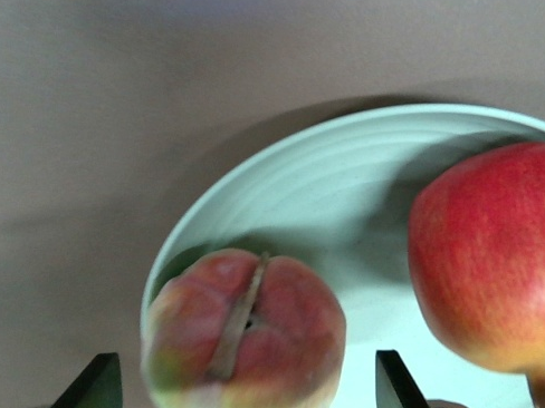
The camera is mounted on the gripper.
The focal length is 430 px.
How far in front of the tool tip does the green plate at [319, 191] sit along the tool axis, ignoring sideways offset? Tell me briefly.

Around 2.4 cm forward.

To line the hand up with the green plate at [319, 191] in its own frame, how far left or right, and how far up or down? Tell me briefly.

The gripper should go 2.9 cm right and 6.3 cm up.

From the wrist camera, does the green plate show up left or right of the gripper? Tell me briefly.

Easy: right.

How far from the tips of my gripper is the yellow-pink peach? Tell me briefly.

The yellow-pink peach is 2.4 cm away.

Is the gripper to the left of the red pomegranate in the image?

Yes.

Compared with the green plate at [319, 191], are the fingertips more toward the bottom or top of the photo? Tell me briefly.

The fingertips are nearer the bottom of the photo than the green plate at [319, 191].

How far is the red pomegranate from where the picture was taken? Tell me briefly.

It's about 12.8 cm away.

